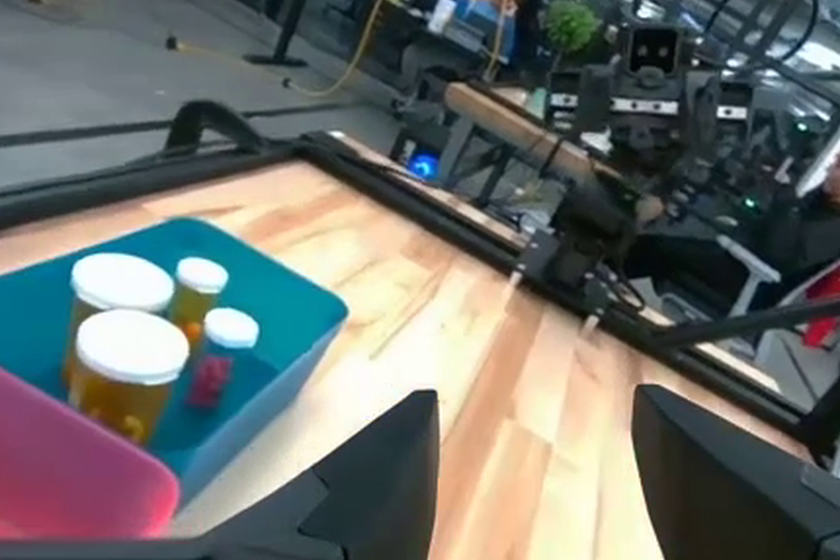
How much lateral travel brings the tool tip in line with the wide white cap at x=131, y=346? Measure in inches. No need to be exact.
I'd say 7 inches left.
13 inches forward along the gripper axis — would that still leave it short of the wide white cap at x=131, y=346?
No
